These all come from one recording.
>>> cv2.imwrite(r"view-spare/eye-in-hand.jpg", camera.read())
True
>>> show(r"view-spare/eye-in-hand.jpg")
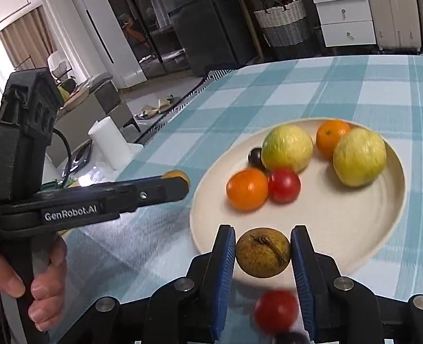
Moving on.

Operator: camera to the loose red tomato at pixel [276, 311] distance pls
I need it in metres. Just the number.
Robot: 0.143
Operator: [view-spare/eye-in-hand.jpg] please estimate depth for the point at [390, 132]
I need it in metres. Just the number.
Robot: 0.242
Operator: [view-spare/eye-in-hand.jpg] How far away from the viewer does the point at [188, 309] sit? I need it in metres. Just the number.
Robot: 0.074
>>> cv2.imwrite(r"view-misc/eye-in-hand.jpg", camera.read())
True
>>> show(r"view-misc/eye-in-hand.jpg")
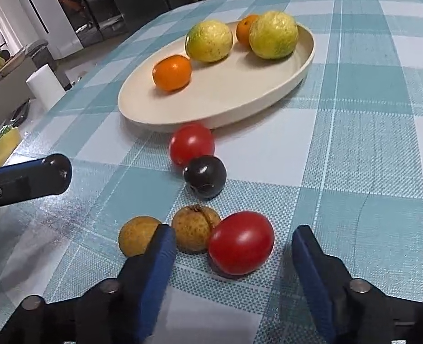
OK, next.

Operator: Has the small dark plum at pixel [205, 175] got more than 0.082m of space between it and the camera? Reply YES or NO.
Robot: YES
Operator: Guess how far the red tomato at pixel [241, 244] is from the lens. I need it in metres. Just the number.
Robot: 0.117
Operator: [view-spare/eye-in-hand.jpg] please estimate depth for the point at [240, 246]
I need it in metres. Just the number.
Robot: 0.117
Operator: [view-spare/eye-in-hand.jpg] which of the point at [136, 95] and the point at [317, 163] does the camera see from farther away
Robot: point at [136, 95]
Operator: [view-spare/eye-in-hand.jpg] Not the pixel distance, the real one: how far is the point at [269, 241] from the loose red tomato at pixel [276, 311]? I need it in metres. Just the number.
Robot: 0.064
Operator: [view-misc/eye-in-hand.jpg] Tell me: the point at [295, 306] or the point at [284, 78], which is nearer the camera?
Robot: point at [295, 306]
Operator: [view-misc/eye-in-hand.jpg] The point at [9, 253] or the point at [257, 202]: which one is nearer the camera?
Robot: point at [257, 202]
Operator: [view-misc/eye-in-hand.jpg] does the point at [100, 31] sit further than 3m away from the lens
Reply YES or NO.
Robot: NO
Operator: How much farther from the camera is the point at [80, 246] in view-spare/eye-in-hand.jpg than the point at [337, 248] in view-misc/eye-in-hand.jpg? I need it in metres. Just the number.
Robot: 0.217
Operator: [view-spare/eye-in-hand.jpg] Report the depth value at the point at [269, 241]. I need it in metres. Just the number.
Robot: 0.111
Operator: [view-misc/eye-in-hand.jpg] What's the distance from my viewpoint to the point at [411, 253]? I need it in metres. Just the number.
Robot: 0.104
